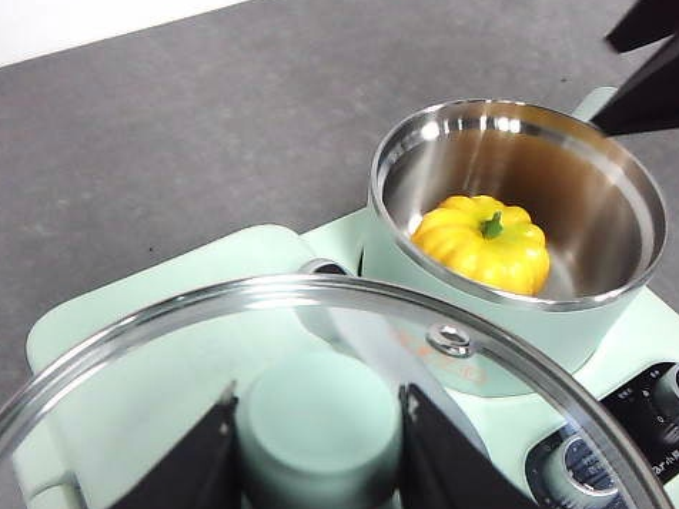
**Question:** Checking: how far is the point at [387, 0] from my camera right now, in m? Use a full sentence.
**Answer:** Relative to the camera, the point at [387, 0] sits at a depth of 0.757 metres.

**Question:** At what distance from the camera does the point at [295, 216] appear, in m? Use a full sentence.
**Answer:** From the viewpoint of this photo, the point at [295, 216] is 0.524 metres away.

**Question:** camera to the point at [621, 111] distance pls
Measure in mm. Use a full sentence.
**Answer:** Relative to the camera, the point at [621, 111] sits at a depth of 238 millimetres.

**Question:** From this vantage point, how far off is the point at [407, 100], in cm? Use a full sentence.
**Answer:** In this image, the depth of the point at [407, 100] is roughly 63.6 centimetres.

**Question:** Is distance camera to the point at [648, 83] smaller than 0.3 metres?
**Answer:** yep

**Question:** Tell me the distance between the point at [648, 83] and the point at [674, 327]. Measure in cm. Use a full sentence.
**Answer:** The 3D distance between the point at [648, 83] and the point at [674, 327] comes to 23.5 centimetres.

